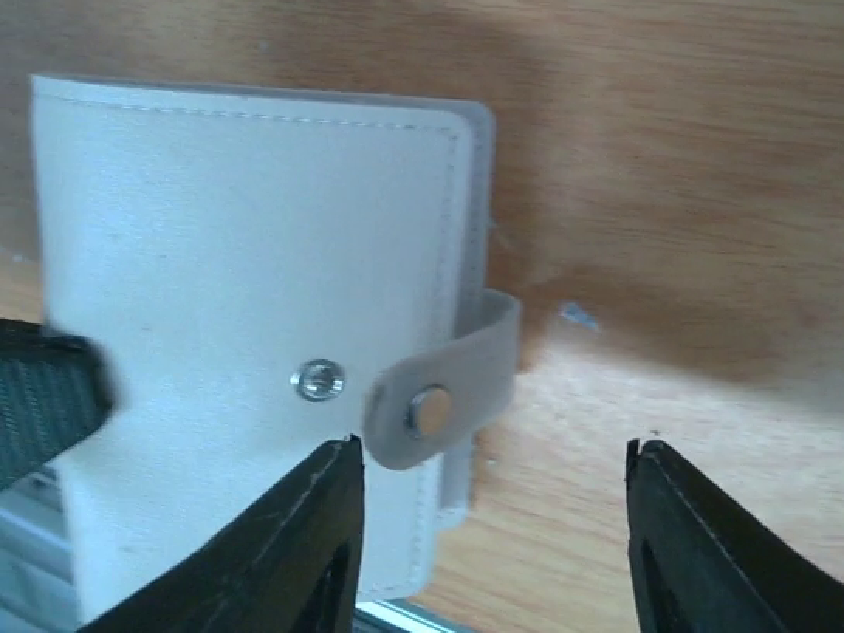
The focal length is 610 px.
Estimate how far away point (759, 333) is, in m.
0.12
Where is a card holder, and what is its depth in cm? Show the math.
Pixel: (267, 253)
Edges: (98, 345), (517, 317)
Apparent span = sqrt((517 - 98)^2 + (345 - 317)^2) = 420 px
Physical span ≈ 7.6 cm
Depth = focal length * physical span / apparent span = 610 * 7.6 / 420 = 11.0 cm
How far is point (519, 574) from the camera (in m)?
0.15
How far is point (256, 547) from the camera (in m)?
0.06
